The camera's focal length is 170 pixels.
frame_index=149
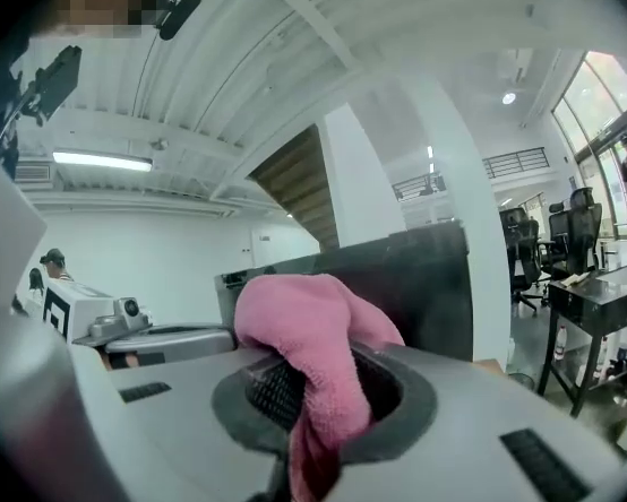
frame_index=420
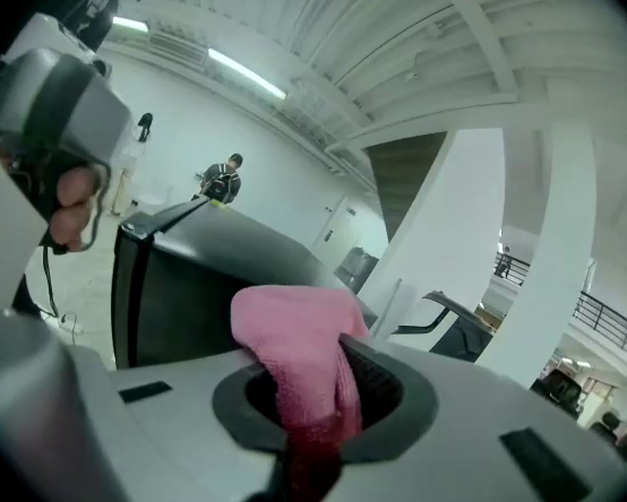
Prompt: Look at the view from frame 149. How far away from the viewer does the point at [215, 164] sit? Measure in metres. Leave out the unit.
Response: 2.22

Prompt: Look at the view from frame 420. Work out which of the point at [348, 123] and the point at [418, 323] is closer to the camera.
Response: point at [418, 323]

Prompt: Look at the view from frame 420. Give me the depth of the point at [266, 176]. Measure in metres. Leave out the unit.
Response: 3.20

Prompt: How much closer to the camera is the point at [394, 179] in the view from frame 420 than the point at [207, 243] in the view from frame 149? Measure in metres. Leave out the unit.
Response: 0.84

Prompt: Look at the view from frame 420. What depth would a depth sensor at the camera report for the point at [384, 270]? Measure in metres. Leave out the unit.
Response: 1.17

